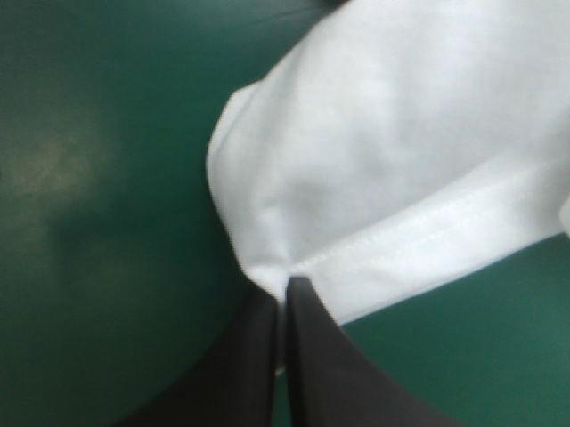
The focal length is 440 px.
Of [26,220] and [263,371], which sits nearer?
[263,371]

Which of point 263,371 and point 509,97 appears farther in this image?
point 509,97

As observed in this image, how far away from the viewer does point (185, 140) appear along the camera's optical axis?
0.329ft

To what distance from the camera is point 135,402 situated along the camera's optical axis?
12.3cm

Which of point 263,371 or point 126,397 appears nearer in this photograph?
point 263,371

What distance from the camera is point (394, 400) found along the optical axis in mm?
64

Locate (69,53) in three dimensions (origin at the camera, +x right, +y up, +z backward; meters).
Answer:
(-0.044, 0.029, -0.092)

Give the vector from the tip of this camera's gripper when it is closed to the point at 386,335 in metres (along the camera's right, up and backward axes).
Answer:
(0.027, -0.008, -0.002)

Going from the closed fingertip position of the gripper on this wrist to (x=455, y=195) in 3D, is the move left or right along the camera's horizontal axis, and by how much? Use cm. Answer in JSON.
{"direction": "right", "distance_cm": 4.3}

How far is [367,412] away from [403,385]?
7.7 centimetres

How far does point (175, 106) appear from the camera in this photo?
97mm

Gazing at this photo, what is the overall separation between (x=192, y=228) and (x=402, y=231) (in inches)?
2.12

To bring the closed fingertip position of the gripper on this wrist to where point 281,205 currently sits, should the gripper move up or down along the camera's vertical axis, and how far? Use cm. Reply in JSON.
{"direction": "up", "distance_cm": 2.8}

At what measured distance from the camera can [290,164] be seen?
10.1cm

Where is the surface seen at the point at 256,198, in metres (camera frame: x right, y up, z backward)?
(-0.006, -0.002, -0.104)

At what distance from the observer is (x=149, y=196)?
0.10 meters

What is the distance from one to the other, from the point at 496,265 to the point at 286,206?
0.198 feet

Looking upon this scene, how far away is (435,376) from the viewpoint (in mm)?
129

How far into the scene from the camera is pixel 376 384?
0.07 meters

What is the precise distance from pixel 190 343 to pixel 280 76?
0.07 m

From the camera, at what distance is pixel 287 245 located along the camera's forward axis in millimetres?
111

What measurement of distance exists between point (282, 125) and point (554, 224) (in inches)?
3.04

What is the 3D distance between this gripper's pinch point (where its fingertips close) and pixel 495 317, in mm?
59

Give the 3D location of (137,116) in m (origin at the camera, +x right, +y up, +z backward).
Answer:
(-0.032, 0.017, -0.097)
